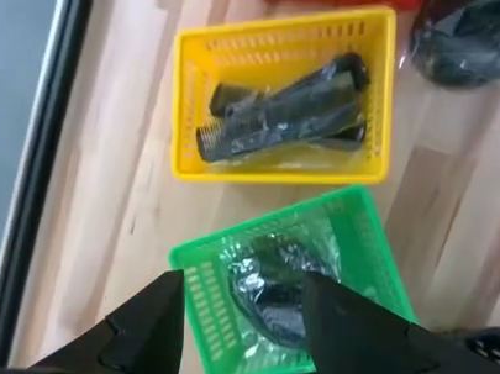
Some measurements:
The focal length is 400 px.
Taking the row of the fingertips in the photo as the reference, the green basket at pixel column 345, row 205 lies above it.
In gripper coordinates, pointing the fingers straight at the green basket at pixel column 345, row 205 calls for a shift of 0.089 m right and 0.029 m down.
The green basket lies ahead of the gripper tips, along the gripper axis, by 0.180 m.
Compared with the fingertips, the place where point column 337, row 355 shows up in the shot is lower.
